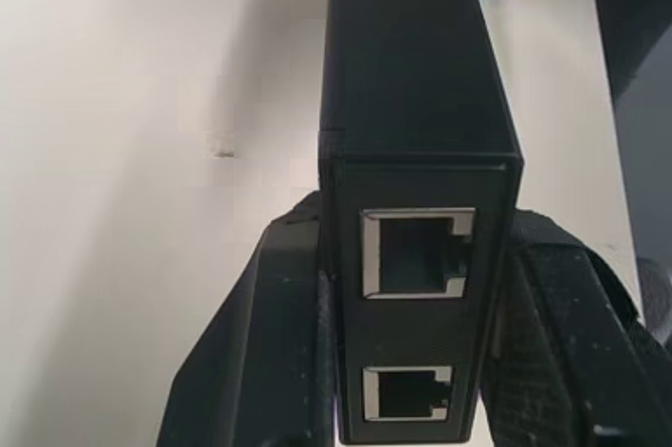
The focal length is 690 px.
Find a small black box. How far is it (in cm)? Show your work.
Pixel: (416, 178)
Opposite edges: (322, 194), (517, 194)
Span in the image = 517 − 322 = 195 px
True span ≈ 2.1 cm
Depth = focal length × true span / span in the image = 690 × 2.1 / 195 = 7.4 cm
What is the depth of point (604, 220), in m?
0.269
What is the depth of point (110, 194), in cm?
20.0
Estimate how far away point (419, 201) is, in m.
0.073
